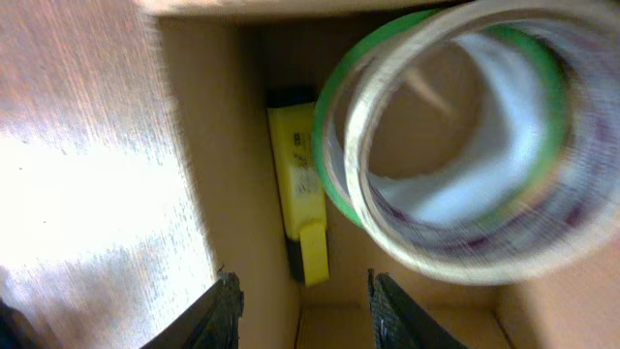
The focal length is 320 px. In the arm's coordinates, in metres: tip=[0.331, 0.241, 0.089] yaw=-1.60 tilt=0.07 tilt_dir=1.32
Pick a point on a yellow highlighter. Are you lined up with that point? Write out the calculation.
Yellow highlighter: at (289, 101)
Spot straight below the gripper: (318, 178)
Offset right in the image ~ -0.015 m
Offset up in the image ~ 0.040 m
Image right, in the arm's axes = (cos(yaw), sin(yaw)) = (cos(-1.60), sin(-1.60)) = (-0.029, -1.000)
Image up, in the arm's axes = (-sin(yaw), cos(yaw)) = (1.000, -0.029)
Move = offset right * image right + offset up * image up = -0.015 * (-0.029, -1.000) + 0.040 * (1.000, -0.029) = (0.040, 0.014) m
New position = tip + move = (0.331, 0.241) + (0.040, 0.014) = (0.371, 0.255) m
Distance to move = sqrt(0.040**2 + 0.014**2) = 0.042 m
Lined up (within 0.02 m)? 0.042 >= 0.02, so no
